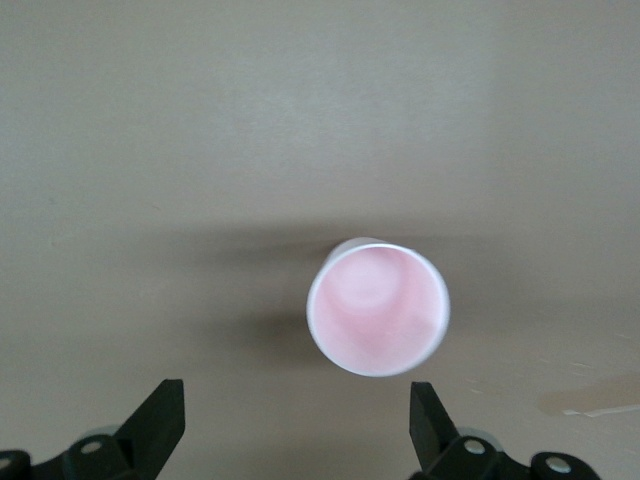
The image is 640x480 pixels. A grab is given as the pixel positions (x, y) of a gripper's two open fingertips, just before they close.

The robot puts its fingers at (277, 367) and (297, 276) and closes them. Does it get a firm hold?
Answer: No

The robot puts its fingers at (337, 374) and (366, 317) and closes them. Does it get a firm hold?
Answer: Yes

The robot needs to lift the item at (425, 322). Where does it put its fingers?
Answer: [[299, 273], [441, 259]]

